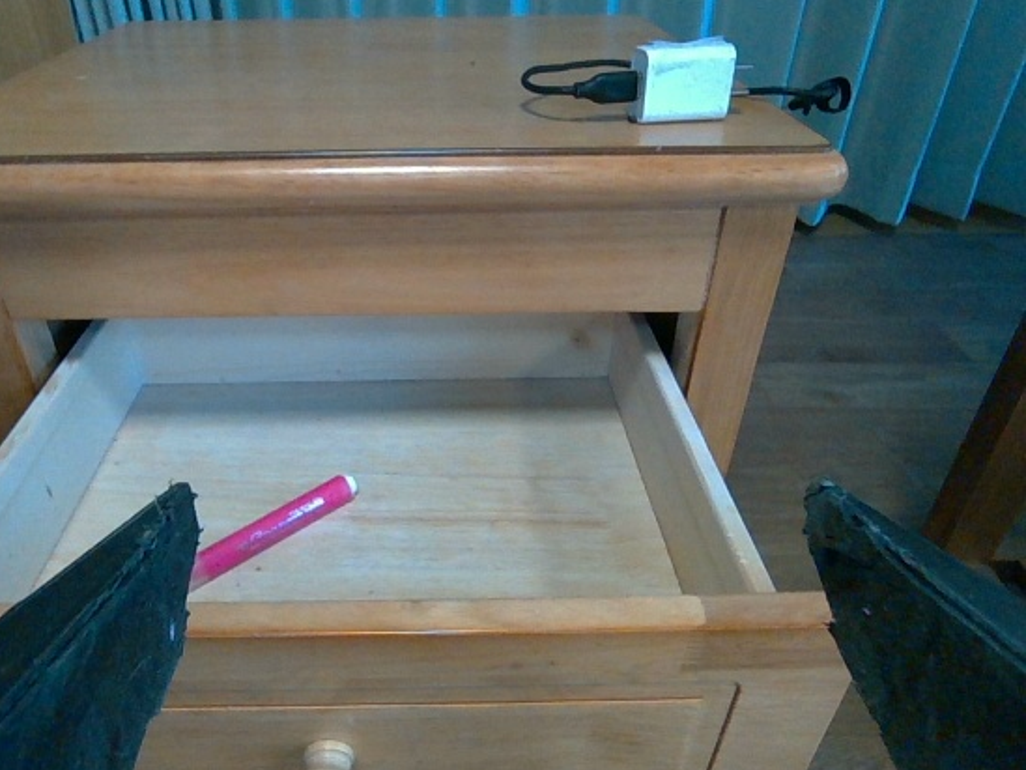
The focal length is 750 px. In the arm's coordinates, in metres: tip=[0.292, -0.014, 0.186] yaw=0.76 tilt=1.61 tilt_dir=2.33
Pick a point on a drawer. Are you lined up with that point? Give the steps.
Drawer: pixel (391, 615)
Going straight down, the gripper lands: below the picture
Error right in the picture ~ -0.025 m
Error up in the picture ~ 0.096 m
Picture right, in the arm's axes = (cos(yaw), sin(yaw)) = (cos(0.76), sin(0.76)) = (0.725, 0.689)
Picture up, in the arm's axes = (-sin(yaw), cos(yaw)) = (-0.689, 0.725)
Move = error right * picture right + error up * picture up = -0.025 * (0.725, 0.689) + 0.096 * (-0.689, 0.725) = (-0.084, 0.052) m
Goal = tip + move = (0.292, -0.014) + (-0.084, 0.052) = (0.208, 0.038) m
Length of the move = sqrt((-0.084)**2 + 0.052**2) = 0.099 m
Lined up (within 0.02 m)? 0.099 >= 0.02, so no
